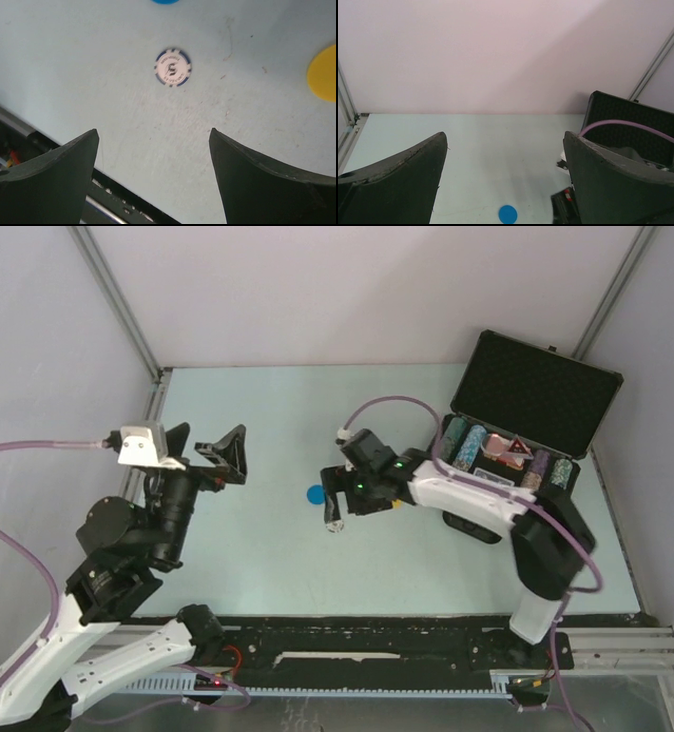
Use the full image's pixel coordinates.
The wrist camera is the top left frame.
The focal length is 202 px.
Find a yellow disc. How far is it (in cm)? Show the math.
Position in the image: (331, 70)
Edge pixels: (328, 46), (328, 101)
Span in the image = 101 − 46 = 55 px
True span ≈ 4.6 cm
Distance from the camera = focal length × true span / span in the image = 202 × 4.6 / 55 = 16.9 cm
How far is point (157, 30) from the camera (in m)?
0.208
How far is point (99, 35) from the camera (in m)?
0.234
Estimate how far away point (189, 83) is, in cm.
21.6
